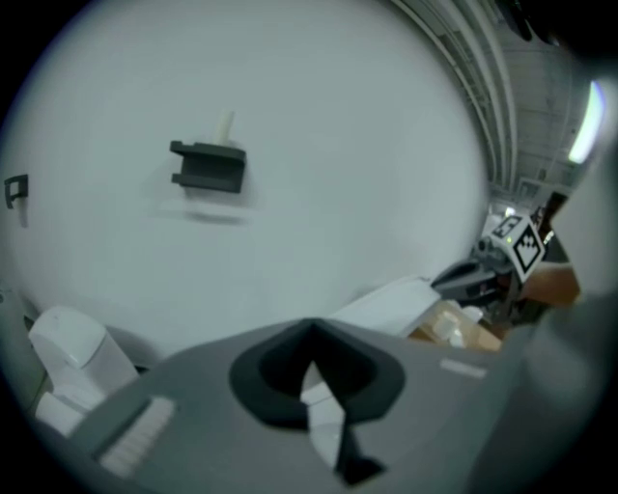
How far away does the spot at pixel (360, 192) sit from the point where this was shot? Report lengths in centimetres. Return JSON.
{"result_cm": 51.7}

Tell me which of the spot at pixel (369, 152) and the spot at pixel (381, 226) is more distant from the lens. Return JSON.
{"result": "spot at pixel (381, 226)"}

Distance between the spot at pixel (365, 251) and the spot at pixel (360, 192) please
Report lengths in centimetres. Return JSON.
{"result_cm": 26.7}

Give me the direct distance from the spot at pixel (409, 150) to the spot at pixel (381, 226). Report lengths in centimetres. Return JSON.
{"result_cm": 40.8}

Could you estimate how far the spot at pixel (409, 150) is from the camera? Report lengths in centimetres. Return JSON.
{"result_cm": 53.7}

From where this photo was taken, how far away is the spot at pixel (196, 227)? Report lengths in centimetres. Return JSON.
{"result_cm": 34.8}

